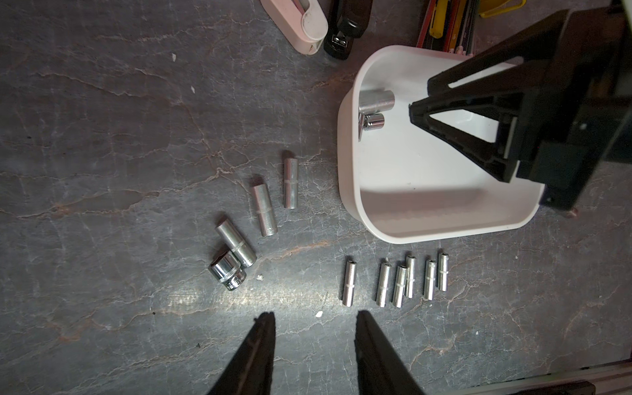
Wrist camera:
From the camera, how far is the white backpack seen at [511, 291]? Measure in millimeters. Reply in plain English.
The camera can't see the white backpack from here.

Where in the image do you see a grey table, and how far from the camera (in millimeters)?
[102, 171], 189 millimeters

